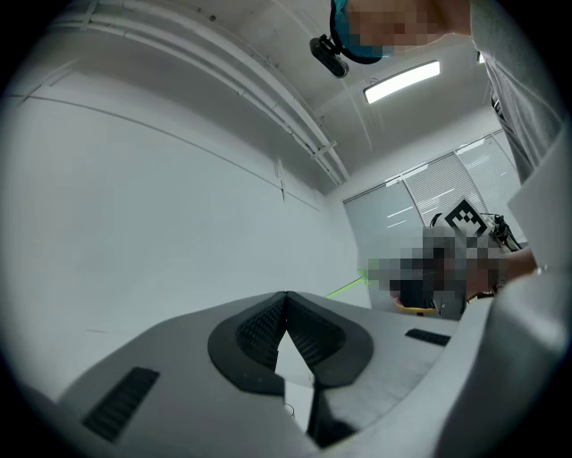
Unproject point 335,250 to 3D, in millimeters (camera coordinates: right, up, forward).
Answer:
(746, -323, 1933)

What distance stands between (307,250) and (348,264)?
110.9cm

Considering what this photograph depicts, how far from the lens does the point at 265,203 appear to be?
3.612 ft

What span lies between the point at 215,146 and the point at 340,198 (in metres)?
2.10

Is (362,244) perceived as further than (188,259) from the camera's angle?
Yes

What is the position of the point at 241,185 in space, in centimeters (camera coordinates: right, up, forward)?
(-32.8, 32.1, 95.7)

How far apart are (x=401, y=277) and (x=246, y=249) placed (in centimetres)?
79.1

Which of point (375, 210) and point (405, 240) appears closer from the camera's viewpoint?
point (405, 240)

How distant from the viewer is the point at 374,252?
6.146 feet

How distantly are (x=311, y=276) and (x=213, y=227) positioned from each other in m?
0.98

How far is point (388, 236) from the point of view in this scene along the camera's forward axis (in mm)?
1774

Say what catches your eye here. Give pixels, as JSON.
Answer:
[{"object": "stick", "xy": [348, 286]}]

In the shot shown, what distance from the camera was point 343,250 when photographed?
2.14m

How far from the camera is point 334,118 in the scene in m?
1.84

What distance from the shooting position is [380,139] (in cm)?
190.7

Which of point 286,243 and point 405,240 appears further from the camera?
point 405,240

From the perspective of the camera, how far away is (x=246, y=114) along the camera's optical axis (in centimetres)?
135.6

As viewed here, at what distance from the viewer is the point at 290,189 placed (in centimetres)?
148.0
